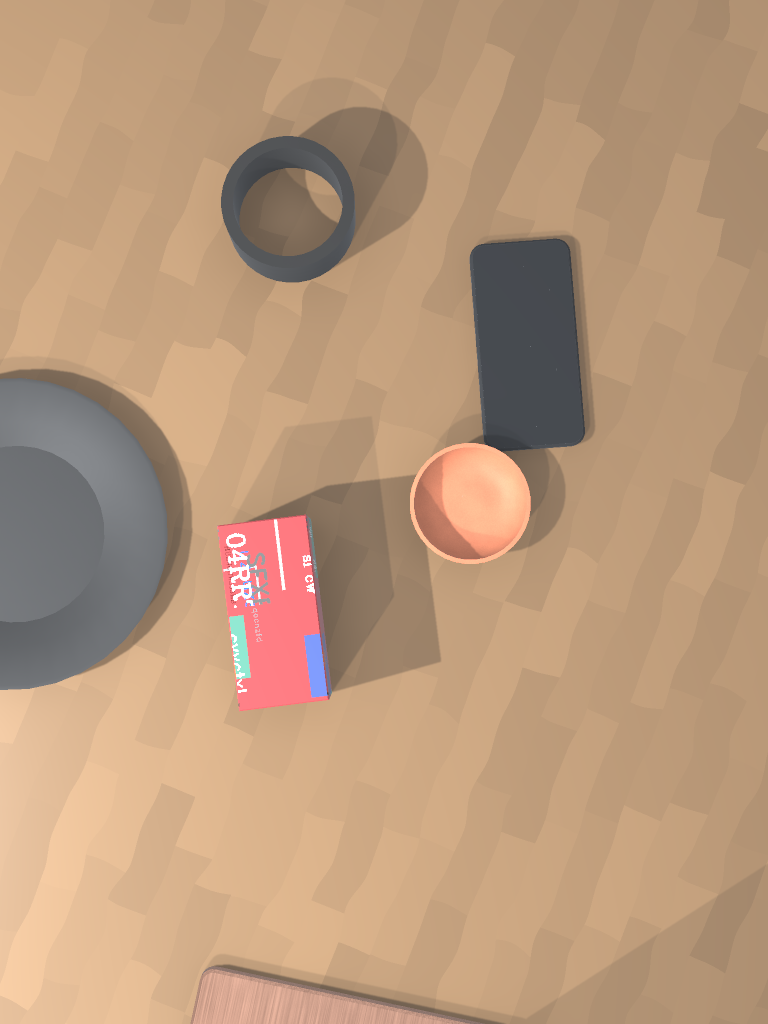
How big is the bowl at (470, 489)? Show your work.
Actual span ≈ 8.5 cm
Edges: (470, 443), (470, 563)
Span in pixels = 563 − 443 = 120 px
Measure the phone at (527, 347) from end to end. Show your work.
Actual span ≈ 15.0 cm
Edges: (519, 241), (535, 448)
Span in pixels = √((535 − 519)² + (448 − 241)²) = 208 px
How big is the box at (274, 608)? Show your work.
Actual span ≈ 12.3 cm
Edges: (263, 520), (286, 704)
Span in pixels = √((286 − 263)² + (704 − 520)²) = 185 px
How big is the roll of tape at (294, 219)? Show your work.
Actual span ≈ 10.0 cm
Edges: (263, 141), (317, 276)
Span in pixels = √((317 − 263)² + (276 − 141)²) = 145 px
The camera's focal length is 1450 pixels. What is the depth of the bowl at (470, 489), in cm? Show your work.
Distance from the camera = focal length × actual span ÷ span in pixels = 1450 × 8.5 ÷ 120 = 102.7 cm
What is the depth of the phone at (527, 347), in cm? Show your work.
Distance from the camera = focal length × actual span ÷ span in pixels = 1450 × 15.0 ÷ 208 = 104.6 cm
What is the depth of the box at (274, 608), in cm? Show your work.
Distance from the camera = focal length × actual span ÷ span in pixels = 1450 × 12.3 ÷ 185 = 96.4 cm
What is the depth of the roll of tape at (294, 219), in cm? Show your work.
Distance from the camera = focal length × actual span ÷ span in pixels = 1450 × 10.0 ÷ 145 = 100.0 cm
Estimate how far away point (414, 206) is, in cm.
105.3
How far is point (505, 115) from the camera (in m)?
1.06
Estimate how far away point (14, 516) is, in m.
1.03
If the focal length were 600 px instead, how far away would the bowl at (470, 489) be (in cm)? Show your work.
Distance from the camera = focal length × actual span ÷ span in pixels = 600 × 8.5 ÷ 120 = 42.5 cm
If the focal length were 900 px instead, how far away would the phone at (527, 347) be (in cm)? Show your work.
Distance from the camera = focal length × actual span ÷ span in pixels = 900 × 15.0 ÷ 208 = 64.9 cm
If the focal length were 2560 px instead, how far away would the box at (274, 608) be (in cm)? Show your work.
Distance from the camera = focal length × actual span ÷ span in pixels = 2560 × 12.3 ÷ 185 = 170.2 cm
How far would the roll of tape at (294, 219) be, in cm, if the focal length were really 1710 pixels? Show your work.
Distance from the camera = focal length × actual span ÷ span in pixels = 1710 × 10.0 ÷ 145 = 117.9 cm
